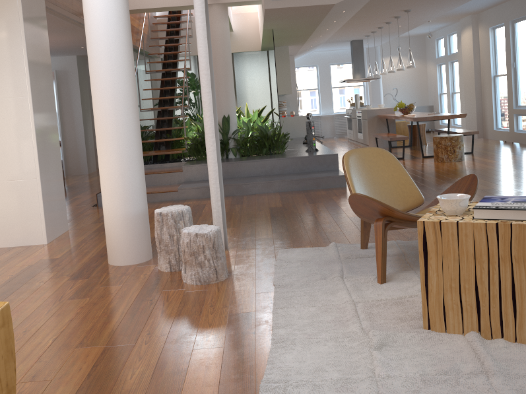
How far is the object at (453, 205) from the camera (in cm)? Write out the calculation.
Edges: (436, 197), (470, 197)
Physical size ≈ 15.6 cm
Size in the image = 470 - 436 = 34 px
Focal length ≈ 590 px
Distance = focal length * physical size / size in the image = 590 * 15.6 / 34 = 270.7 cm
